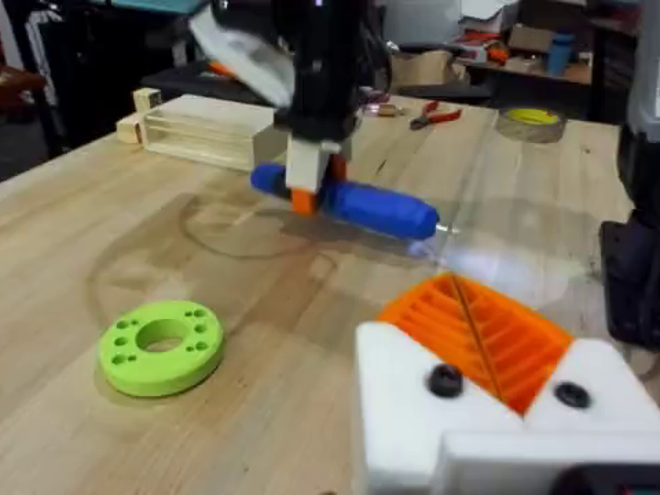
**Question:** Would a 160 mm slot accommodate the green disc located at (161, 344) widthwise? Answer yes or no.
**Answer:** Yes.

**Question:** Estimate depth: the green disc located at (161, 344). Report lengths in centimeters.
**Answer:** Its depth is about 39.0 cm.

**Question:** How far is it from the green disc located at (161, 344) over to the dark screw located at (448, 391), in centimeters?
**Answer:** roughly 31.8 cm

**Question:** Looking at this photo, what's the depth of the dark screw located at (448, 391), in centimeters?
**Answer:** The camera is 11.8 cm from the dark screw located at (448, 391).

